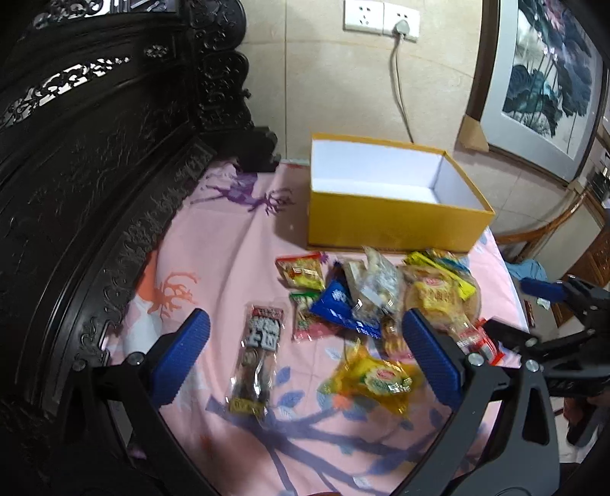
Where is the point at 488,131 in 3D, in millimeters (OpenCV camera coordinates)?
(489, -295, 426)

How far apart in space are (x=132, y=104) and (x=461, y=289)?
1.910 feet

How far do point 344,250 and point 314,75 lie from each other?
1.329 ft

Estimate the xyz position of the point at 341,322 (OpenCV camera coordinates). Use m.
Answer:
(0.045, 0.096, 0.270)

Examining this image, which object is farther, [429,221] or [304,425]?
[429,221]

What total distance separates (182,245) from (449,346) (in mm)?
421

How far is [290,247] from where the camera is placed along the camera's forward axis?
39.8 cm

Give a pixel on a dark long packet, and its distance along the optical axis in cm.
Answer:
(259, 359), 25.2 cm

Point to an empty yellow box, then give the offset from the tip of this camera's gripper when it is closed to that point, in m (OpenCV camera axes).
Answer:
(392,224), offset (0.134, -0.061, 0.205)

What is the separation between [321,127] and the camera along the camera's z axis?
0.544 meters

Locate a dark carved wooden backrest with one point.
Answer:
[94, 171]

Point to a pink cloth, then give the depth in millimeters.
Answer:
(213, 259), 375 millimeters

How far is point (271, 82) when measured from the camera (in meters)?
0.461

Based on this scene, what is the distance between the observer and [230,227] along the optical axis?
1.399 ft

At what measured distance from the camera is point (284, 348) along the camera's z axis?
281 millimetres

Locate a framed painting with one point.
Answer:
(545, 82)

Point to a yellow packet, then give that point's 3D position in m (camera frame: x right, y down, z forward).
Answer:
[377,382], at (0.080, 0.152, 0.214)

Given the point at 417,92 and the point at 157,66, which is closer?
the point at 157,66

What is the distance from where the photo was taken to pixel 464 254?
1.258ft

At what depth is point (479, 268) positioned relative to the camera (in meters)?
0.369

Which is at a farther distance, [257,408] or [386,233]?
[386,233]

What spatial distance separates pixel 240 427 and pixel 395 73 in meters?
0.705

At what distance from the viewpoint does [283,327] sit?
0.953 feet
